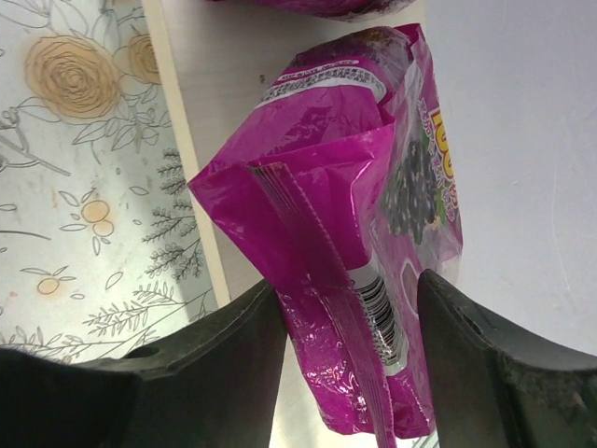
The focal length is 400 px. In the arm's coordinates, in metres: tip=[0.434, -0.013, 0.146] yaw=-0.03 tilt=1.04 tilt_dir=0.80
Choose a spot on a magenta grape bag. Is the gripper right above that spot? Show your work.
Magenta grape bag: at (330, 177)
Going straight down, the gripper lands at: (235, 246)
Error right in the picture: about -0.038 m (measured in the arm's xy plane; from this camera angle, the point appears right of the landing spot)
Error up in the picture: about 0.041 m
Picture right, in the arm's axes = (cos(yaw), sin(yaw)) = (cos(-0.03), sin(-0.03)) = (1.000, -0.030)
Picture up, in the arm's axes = (-sin(yaw), cos(yaw)) = (0.030, 1.000)
Move = error right * picture right + error up * picture up = -0.038 * (1.000, -0.030) + 0.041 * (0.030, 1.000) = (-0.037, 0.042) m
Goal = tip + move = (0.434, -0.013) + (-0.037, 0.042) = (0.397, 0.029) m
Distance to move = sqrt((-0.037)^2 + 0.042^2) = 0.056 m
Lined up (within 0.02 m)? 0.056 >= 0.02, so no
